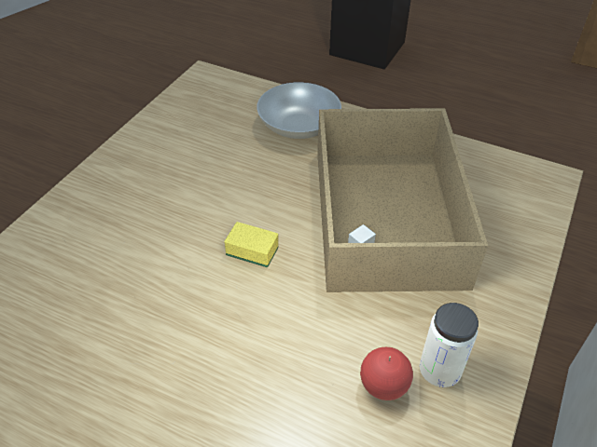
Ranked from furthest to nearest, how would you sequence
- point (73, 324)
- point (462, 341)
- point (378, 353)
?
point (73, 324) → point (378, 353) → point (462, 341)

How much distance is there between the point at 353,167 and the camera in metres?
1.31

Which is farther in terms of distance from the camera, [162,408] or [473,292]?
[473,292]

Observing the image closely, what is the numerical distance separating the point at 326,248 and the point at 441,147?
37.7 centimetres

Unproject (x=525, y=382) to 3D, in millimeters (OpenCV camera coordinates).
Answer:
(357, 250, 965)

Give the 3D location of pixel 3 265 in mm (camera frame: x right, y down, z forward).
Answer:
(-539, 78, 1121)

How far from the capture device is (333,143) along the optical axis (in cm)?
131.7

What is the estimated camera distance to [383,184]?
1.28 meters

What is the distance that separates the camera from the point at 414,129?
50.96 inches

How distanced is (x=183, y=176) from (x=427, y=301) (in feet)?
1.87

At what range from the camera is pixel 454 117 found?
2586 millimetres

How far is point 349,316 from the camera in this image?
1050 millimetres

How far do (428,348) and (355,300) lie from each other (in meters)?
0.19

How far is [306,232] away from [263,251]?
0.403 feet

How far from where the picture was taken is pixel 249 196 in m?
1.25

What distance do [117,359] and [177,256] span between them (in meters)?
0.23

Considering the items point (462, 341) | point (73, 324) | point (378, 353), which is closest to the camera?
point (462, 341)

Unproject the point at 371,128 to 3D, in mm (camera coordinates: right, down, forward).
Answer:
(154, -199, 1290)

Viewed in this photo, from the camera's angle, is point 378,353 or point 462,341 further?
point 378,353

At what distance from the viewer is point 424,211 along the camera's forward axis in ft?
4.01

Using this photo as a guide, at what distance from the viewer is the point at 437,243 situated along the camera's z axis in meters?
1.01

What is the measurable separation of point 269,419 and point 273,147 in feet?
2.11
